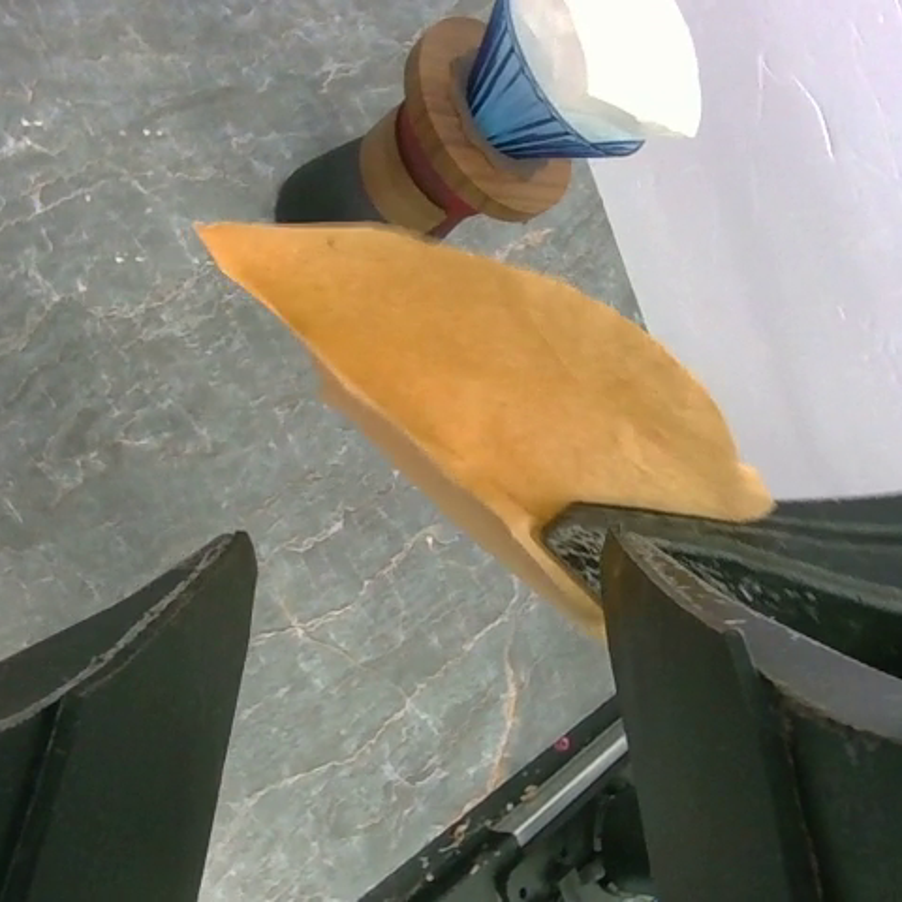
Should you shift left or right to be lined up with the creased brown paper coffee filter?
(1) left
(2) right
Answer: (2) right
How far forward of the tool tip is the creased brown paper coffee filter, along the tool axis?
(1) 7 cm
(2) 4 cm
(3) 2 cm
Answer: (2) 4 cm
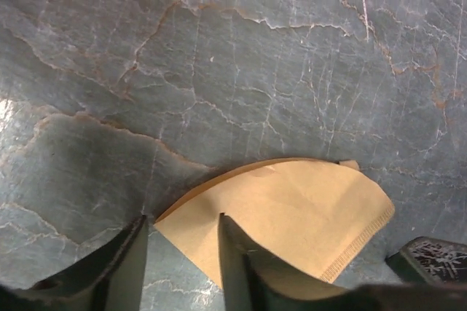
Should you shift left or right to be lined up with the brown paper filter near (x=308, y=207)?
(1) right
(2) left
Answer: (1) right
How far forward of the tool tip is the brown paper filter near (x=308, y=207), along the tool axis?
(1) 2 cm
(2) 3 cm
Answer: (1) 2 cm
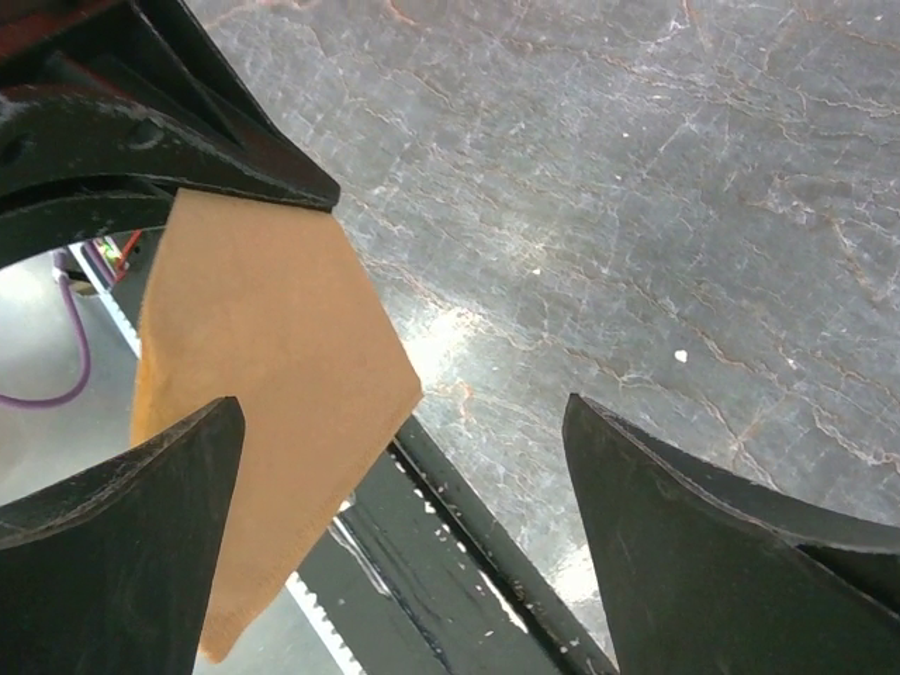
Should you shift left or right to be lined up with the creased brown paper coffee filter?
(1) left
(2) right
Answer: (1) left
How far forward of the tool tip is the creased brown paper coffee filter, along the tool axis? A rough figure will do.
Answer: 2 cm
